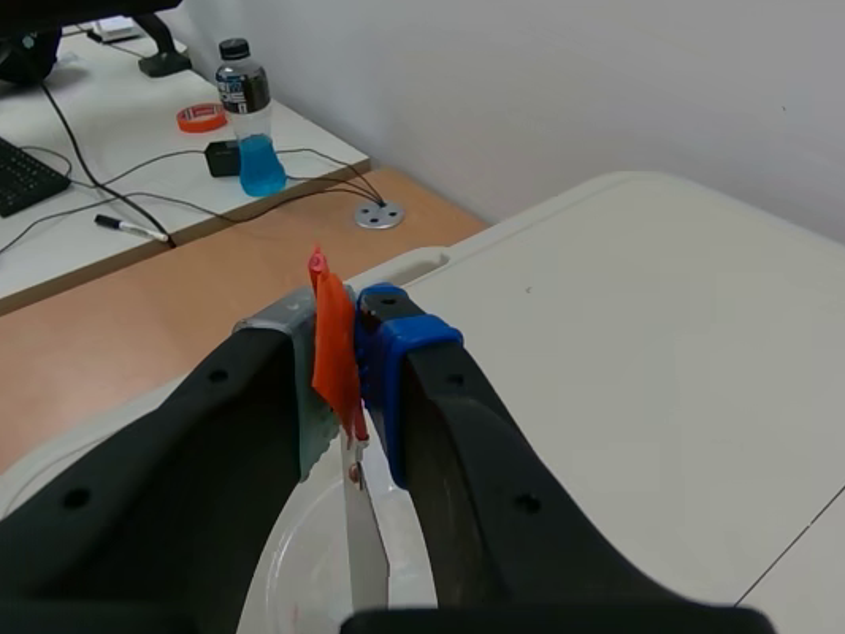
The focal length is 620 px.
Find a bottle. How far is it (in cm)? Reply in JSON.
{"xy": [241, 80], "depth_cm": 82.2}
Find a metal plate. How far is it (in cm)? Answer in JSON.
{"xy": [371, 217], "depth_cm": 88.9}
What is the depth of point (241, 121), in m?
0.874
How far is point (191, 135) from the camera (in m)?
1.097
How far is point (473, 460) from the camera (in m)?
0.073
